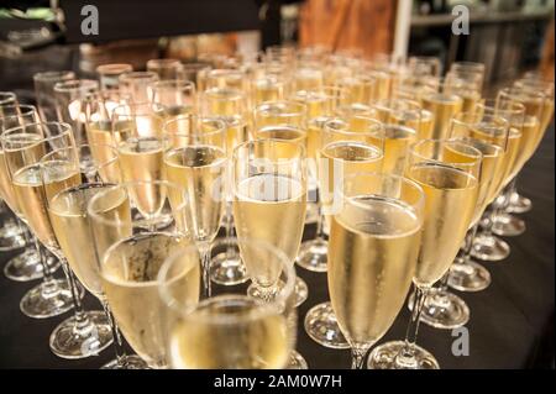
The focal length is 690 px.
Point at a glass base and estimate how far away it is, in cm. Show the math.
Pixel: (399, 360)
Opposite edges: (368, 356), (438, 362)
Size in the image = √((438 − 368)² + (362 − 356)²) = 70 px
Actual size ≈ 4.9 cm
Depth = focal length × actual size / size in the image = 690 × 4.9 / 70 = 48.3 cm
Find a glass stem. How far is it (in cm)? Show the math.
Pixel: (413, 329)
Opposite edges: (405, 367), (421, 287)
Size in the image = √((421 − 405)² + (367 − 287)²) = 82 px
Actual size ≈ 5.7 cm
Depth = focal length × actual size / size in the image = 690 × 5.7 / 82 = 48.0 cm
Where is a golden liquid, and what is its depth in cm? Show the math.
Pixel: (371, 266)
Opposite edges: (358, 342), (382, 198)
Size in the image = √((382 − 358)² + (342 − 198)²) = 146 px
Actual size ≈ 8.4 cm
Depth = focal length × actual size / size in the image = 690 × 8.4 / 146 = 39.7 cm
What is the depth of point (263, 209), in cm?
43.6
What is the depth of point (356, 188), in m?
0.436
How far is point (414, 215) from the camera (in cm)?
39.7
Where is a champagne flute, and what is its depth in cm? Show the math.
Pixel: (334, 168)
Opposite edges: (321, 343), (353, 116)
Size in the image = √((353 − 321)² + (343 − 116)²) = 229 px
Actual size ≈ 16.9 cm
Depth = focal length × actual size / size in the image = 690 × 16.9 / 229 = 50.9 cm
